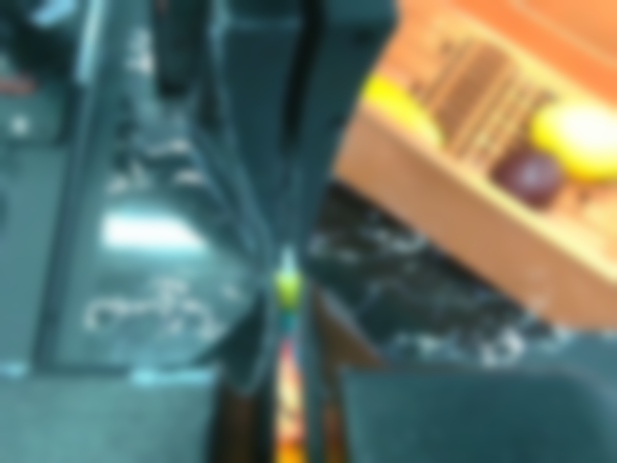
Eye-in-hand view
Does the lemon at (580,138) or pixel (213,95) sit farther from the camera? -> lemon at (580,138)
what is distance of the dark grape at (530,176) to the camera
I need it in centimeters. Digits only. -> 38.5
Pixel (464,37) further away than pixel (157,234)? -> yes
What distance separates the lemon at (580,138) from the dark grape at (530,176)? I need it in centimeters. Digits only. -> 6.3
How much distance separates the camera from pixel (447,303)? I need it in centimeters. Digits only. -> 42.3
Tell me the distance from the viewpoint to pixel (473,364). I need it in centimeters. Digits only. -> 40.9
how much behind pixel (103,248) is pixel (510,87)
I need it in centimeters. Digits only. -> 6.3
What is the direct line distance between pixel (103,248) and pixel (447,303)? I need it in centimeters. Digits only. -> 32.2
